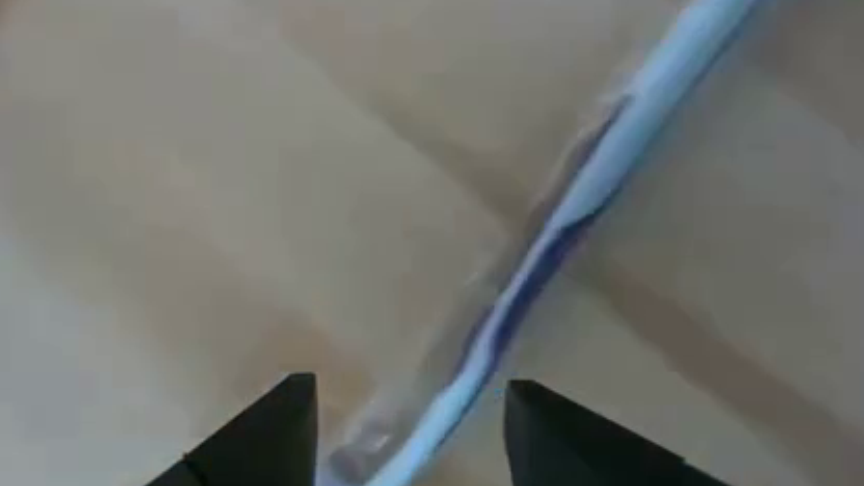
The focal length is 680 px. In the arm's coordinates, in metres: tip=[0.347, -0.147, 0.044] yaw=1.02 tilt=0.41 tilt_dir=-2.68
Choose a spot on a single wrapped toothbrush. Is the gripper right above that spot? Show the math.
Single wrapped toothbrush: at (578, 227)
Going straight down, the gripper lands at: (451, 361)
Gap right in the image ≈ 0.023 m
Gap up in the image ≈ 0.027 m
Image right, in the arm's axes = (cos(yaw), sin(yaw)) = (cos(1.02), sin(1.02)) = (0.523, 0.852)
Image up, in the arm's axes = (-sin(yaw), cos(yaw)) = (-0.852, 0.523)
Move = gap right × image right + gap up × image up = 0.023 × (0.523, 0.852) + 0.027 × (-0.852, 0.523) = (-0.011, 0.034) m
Goal = tip + move = (0.347, -0.147) + (-0.011, 0.034) = (0.336, -0.113) m
Distance to move = √((-0.011)² + 0.034²) = 0.036 m
Lined up (within 0.02 m)? 0.036 ≥ 0.02, so no
